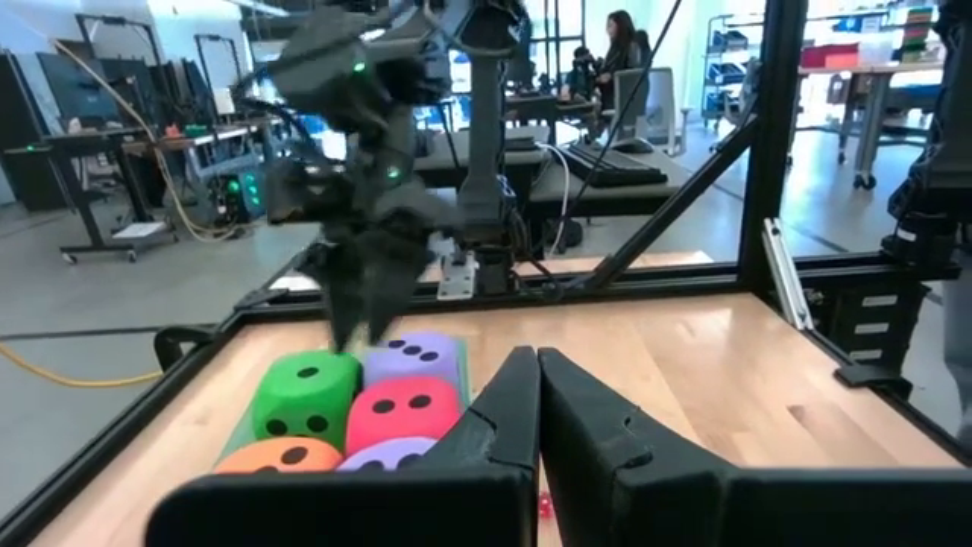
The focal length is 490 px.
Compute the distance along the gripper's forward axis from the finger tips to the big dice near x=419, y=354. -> About 29.0 cm
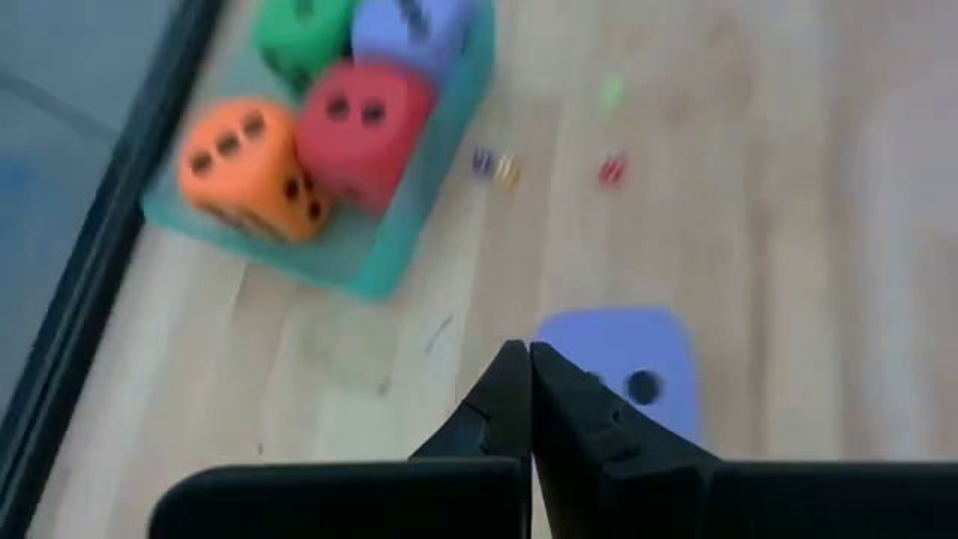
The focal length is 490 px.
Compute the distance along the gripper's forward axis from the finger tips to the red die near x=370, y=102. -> About 21.8 cm
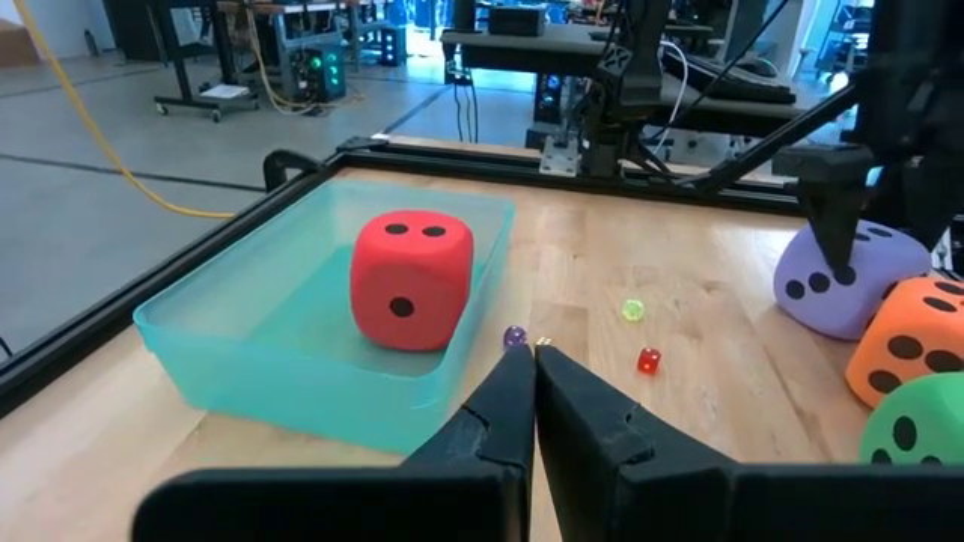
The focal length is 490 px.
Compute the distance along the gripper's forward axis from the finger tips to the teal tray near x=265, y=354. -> About 13.9 cm
